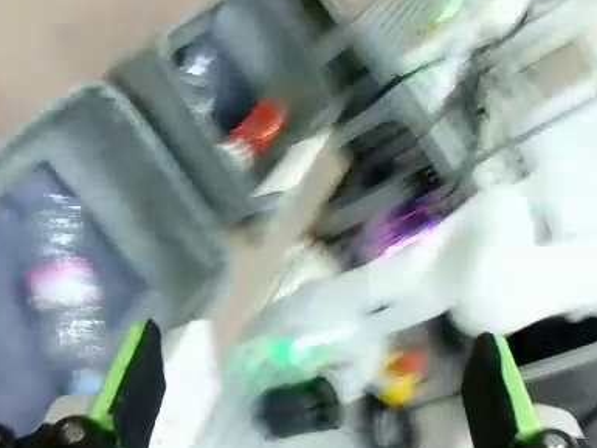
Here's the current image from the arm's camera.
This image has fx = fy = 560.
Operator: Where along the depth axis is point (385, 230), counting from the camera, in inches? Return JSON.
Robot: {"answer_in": 79.0}
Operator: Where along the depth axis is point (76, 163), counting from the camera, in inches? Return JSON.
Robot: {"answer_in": 19.5}
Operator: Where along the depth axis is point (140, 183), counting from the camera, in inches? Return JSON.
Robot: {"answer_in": 19.5}
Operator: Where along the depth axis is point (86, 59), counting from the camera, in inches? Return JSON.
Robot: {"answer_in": 22.7}
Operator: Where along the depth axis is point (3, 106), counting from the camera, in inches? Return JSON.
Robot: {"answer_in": 18.8}
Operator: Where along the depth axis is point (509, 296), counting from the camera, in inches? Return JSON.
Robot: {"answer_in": 25.4}
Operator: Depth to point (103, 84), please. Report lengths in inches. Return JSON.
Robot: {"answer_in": 17.2}
